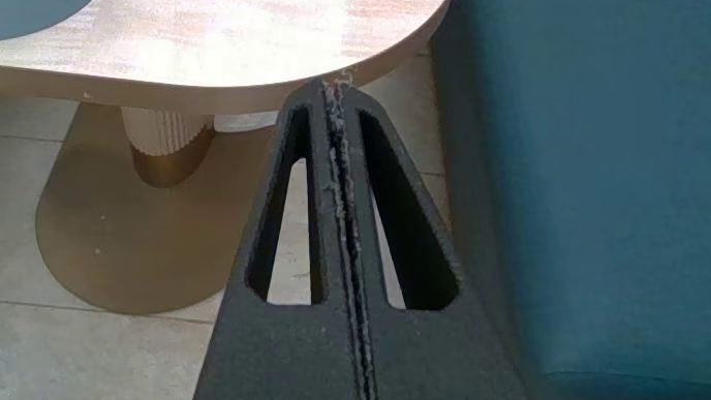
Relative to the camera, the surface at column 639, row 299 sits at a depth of twenty-four inches.
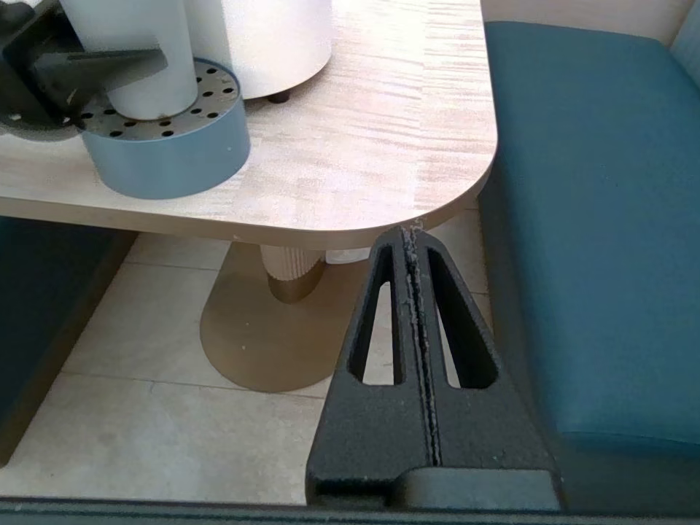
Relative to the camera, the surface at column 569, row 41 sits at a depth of forty-six inches.
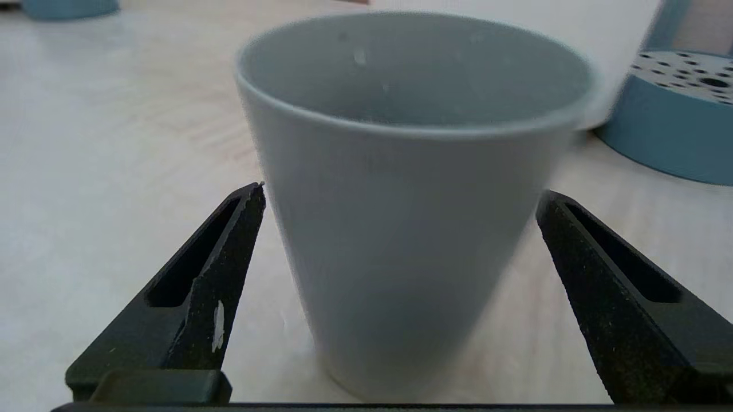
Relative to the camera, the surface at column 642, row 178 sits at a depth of ten inches.
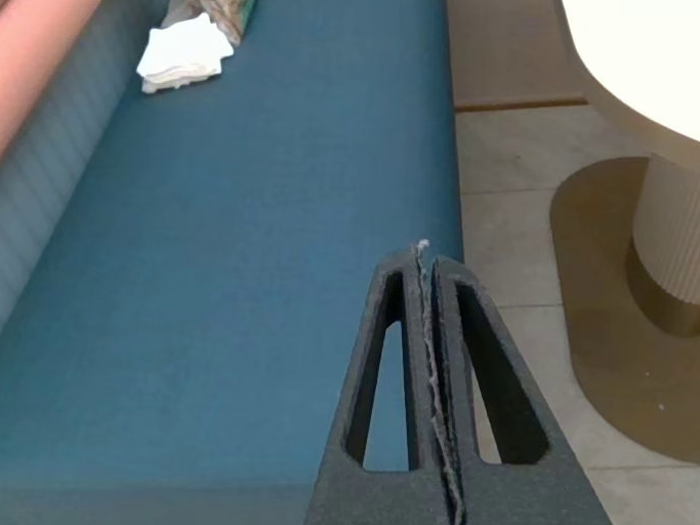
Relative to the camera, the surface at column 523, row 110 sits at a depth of sixty-six inches.
